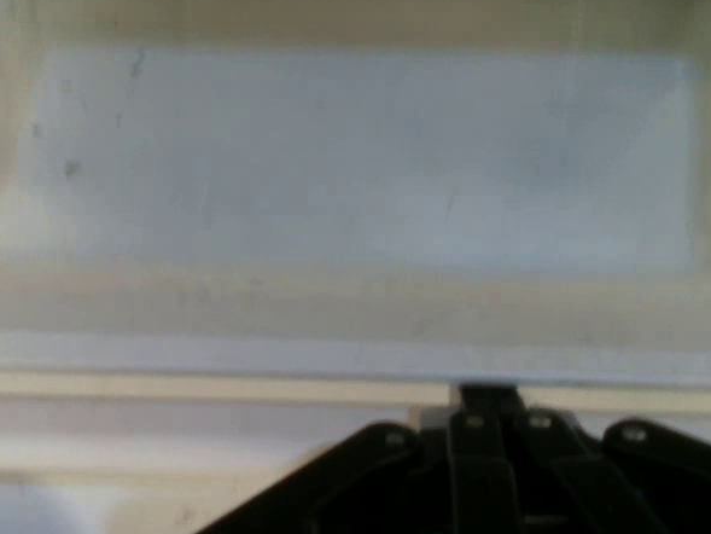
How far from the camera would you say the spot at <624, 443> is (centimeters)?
13.0
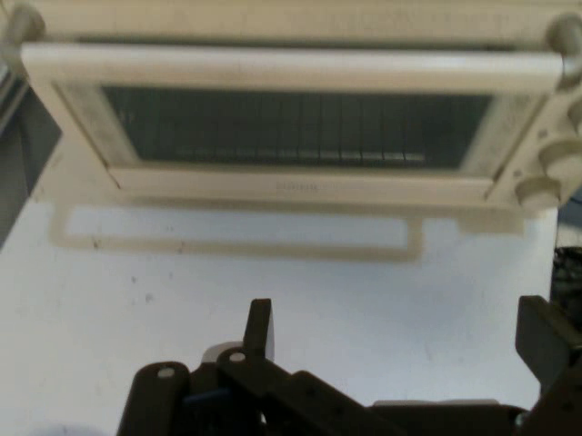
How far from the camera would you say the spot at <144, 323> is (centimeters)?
57.8
